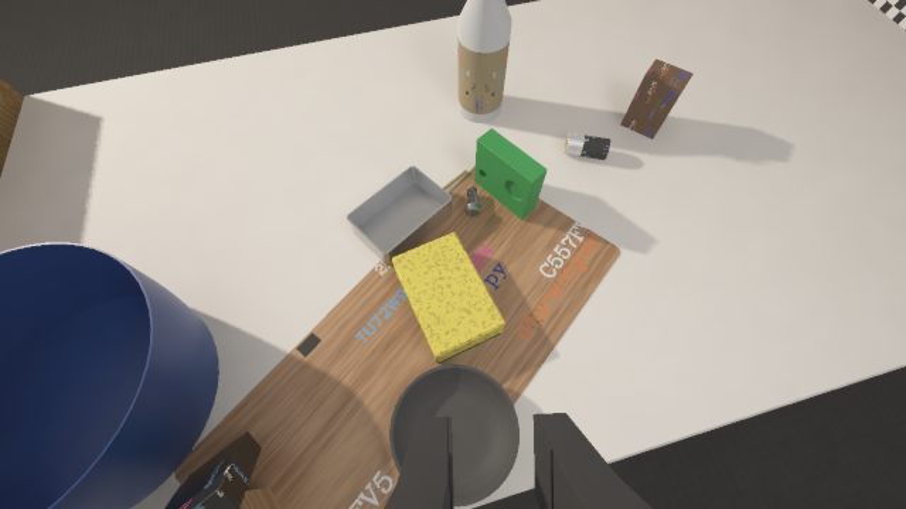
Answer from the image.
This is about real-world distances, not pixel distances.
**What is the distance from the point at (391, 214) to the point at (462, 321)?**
16.4 centimetres

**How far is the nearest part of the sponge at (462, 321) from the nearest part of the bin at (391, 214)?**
0.7 centimetres

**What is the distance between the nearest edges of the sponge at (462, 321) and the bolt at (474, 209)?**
4.0 centimetres

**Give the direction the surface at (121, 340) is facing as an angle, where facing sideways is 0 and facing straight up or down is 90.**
90 deg

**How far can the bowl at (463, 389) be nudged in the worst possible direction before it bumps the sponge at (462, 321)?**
0.7 centimetres

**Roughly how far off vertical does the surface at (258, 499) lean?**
0 deg

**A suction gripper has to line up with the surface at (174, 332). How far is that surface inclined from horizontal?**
89 deg

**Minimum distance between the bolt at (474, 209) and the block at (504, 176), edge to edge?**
1.1 centimetres

